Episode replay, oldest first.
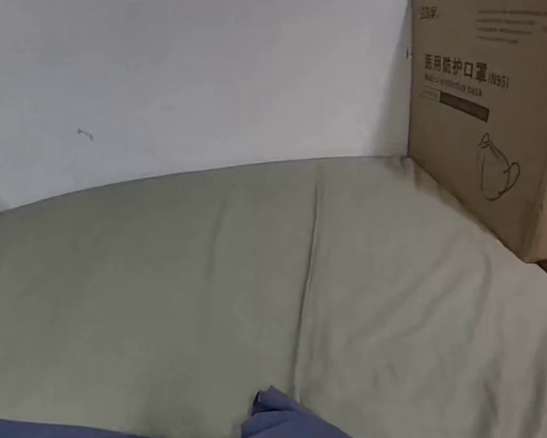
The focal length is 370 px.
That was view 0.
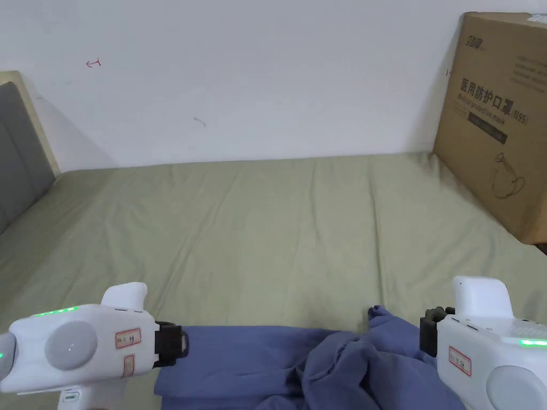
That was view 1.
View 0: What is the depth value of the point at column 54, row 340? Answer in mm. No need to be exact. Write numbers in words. Four hundred forty-four millimetres
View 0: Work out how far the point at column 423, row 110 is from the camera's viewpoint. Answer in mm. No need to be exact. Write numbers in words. Nine hundred fifty millimetres
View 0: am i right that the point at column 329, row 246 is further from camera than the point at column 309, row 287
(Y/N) Y
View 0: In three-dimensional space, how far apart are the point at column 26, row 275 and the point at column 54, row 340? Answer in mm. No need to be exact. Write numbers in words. Two hundred fifty-seven millimetres
